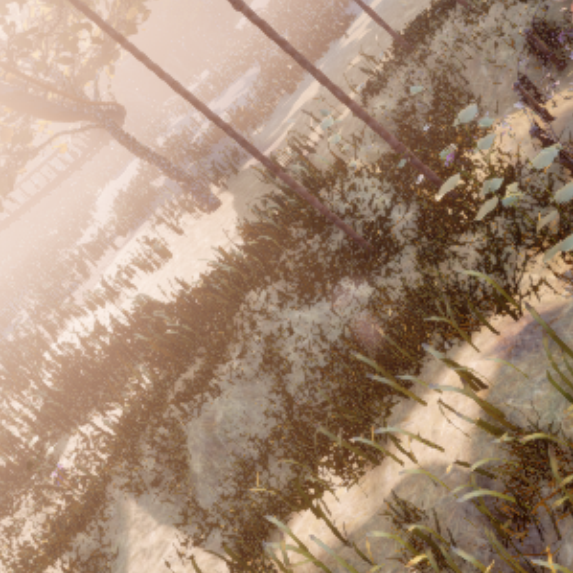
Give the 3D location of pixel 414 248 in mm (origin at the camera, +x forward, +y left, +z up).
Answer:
(13043, -2566, 819)

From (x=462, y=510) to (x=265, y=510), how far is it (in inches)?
171

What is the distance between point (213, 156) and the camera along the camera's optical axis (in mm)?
33113

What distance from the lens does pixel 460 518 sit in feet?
25.2

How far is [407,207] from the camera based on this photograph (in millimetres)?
14021

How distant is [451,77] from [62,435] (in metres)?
15.8

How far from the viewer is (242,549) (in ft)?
35.1

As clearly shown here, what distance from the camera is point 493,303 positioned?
9129mm

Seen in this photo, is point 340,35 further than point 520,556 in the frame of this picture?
Yes

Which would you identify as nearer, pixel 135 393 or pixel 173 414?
pixel 173 414

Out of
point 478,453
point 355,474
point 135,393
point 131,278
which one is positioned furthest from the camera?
point 131,278

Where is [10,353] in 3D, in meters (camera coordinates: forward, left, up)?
(29.19, 13.74, -3.33)

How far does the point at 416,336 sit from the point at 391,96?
955 centimetres

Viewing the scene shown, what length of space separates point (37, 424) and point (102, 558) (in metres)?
8.86

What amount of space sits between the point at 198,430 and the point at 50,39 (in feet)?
72.8

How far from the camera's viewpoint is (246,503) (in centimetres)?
1201

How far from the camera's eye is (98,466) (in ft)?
53.1

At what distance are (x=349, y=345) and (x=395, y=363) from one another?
4.44ft

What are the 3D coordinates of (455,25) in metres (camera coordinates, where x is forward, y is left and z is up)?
(16.21, -4.30, 6.81)

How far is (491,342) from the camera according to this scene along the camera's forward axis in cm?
906

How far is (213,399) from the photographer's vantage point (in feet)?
42.5

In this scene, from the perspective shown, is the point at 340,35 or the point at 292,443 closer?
the point at 292,443

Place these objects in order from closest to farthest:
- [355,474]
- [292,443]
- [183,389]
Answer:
[355,474], [292,443], [183,389]
